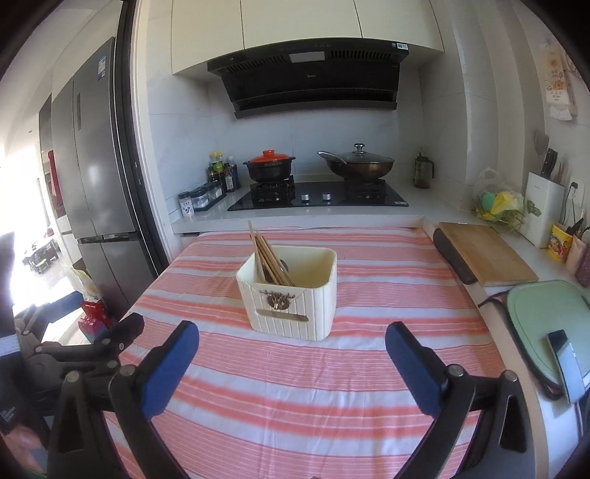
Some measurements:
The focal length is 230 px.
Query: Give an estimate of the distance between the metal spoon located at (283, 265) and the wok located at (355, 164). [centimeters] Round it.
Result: Approx. 60 cm.
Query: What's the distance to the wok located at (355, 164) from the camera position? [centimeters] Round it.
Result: Approx. 83 cm.
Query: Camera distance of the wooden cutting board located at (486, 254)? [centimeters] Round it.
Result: Approx. 42 cm.
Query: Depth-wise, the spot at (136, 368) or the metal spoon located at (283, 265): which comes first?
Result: The spot at (136, 368).
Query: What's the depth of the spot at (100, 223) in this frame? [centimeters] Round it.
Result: Approx. 91 cm.
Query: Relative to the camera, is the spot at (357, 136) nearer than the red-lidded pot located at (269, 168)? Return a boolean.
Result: False
